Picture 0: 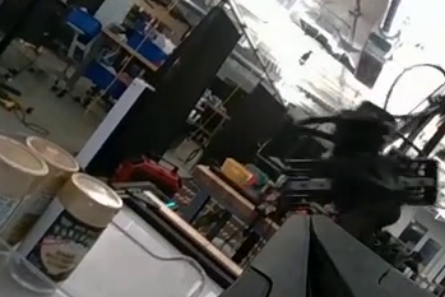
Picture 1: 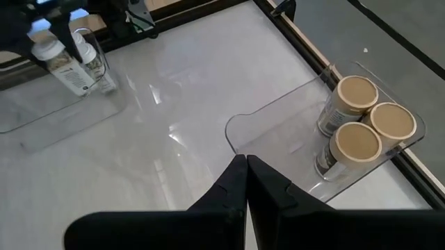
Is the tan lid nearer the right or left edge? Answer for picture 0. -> left
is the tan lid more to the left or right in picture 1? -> right
